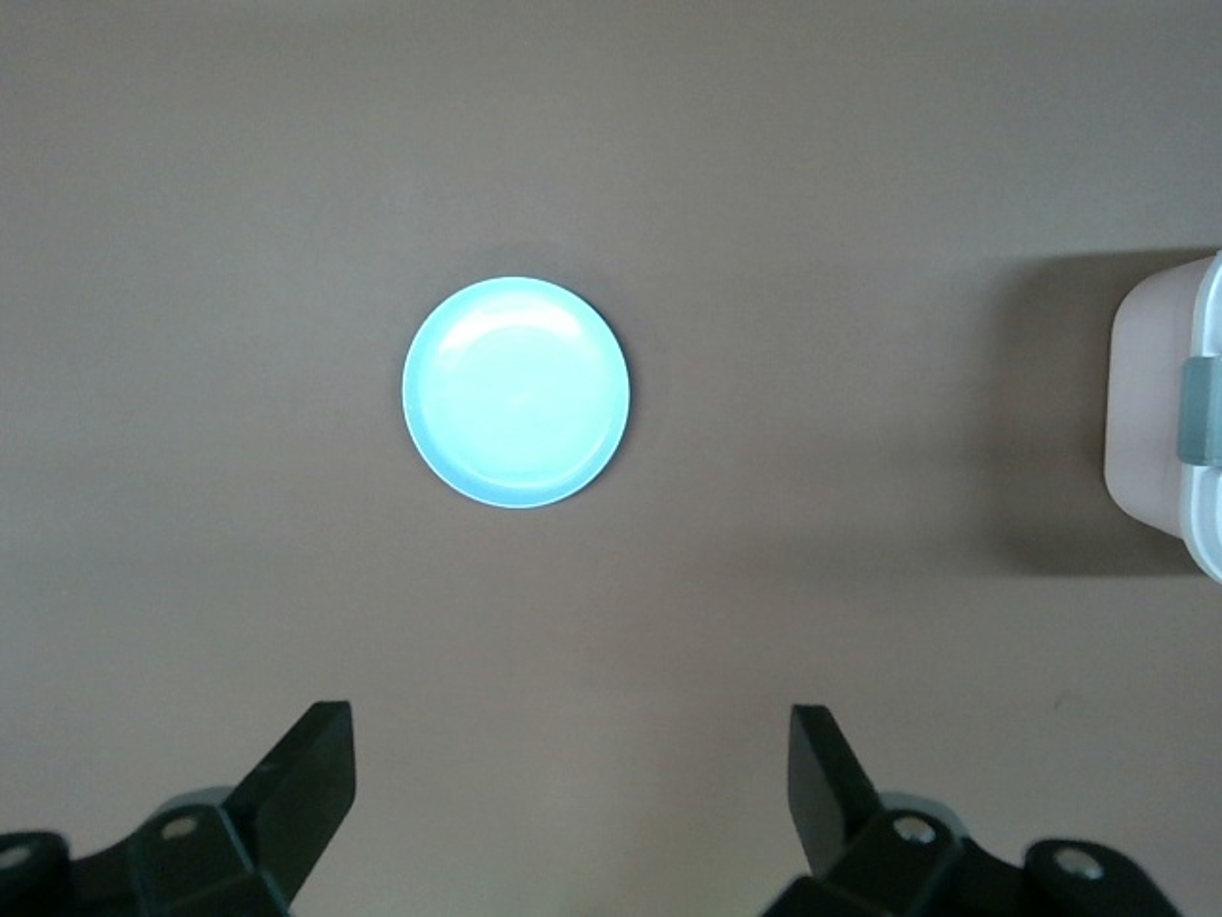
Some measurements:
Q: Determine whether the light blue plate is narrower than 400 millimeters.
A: yes
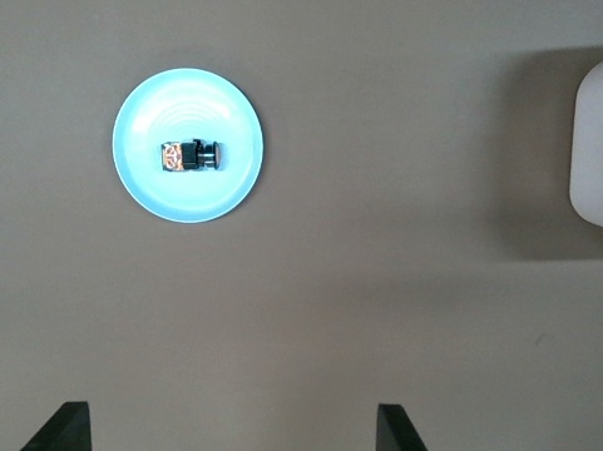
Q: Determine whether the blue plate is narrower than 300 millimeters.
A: yes
